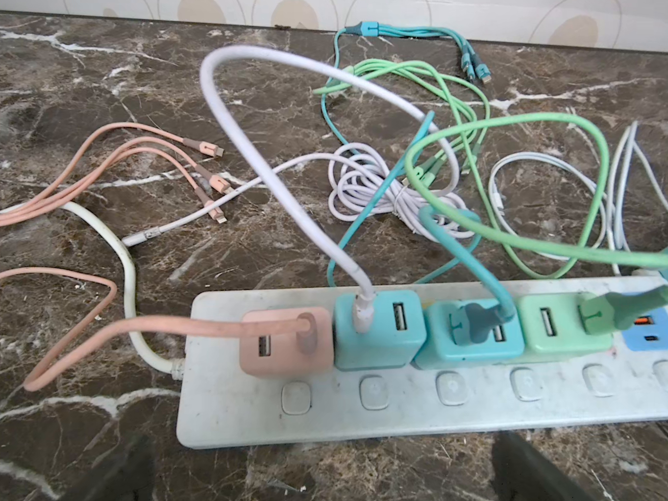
**Question:** How far off is the surface at [119, 379] from the surface at [345, 193]? Roughly is fine. Spell it out.
**Answer:** twenty centimetres

**Question:** State how much farther from the camera the surface at [59, 436] is than the surface at [148, 460]. Roughly is fine. Spell it out.
**Answer:** ten centimetres

**Question:** From this vantage point, how far off is the surface at [345, 193]? Roughly is fine. Spell it out.
**Answer:** twenty-eight centimetres

